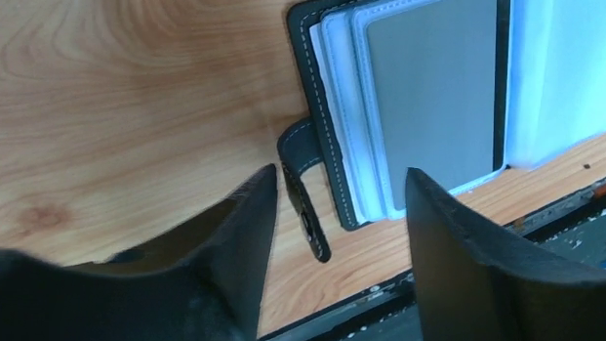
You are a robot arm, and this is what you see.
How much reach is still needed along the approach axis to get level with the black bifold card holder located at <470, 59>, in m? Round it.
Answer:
0.03 m or so.
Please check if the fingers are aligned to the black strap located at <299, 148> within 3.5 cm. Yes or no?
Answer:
yes
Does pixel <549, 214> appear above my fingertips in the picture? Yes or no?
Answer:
No.
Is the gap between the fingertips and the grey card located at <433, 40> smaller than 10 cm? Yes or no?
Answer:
yes
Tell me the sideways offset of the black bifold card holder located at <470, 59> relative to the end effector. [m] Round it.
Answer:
0.05 m to the right, roughly.
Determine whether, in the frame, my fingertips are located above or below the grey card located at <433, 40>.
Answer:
The fingertips appear below the grey card located at <433, 40> in the frame.
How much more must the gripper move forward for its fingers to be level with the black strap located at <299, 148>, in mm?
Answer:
13 mm more.
